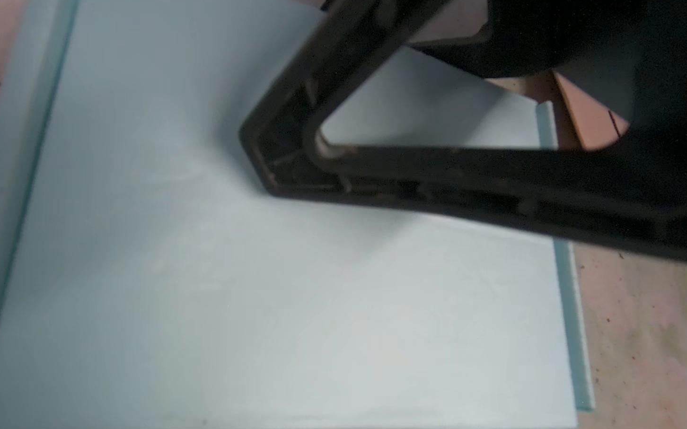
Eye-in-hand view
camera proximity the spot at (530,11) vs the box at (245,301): box at (245,301)
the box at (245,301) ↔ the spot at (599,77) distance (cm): 10.6
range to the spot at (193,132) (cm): 7.3
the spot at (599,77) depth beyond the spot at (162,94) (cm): 2.7
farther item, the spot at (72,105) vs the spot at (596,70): spot at (596,70)
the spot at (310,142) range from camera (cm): 6.4
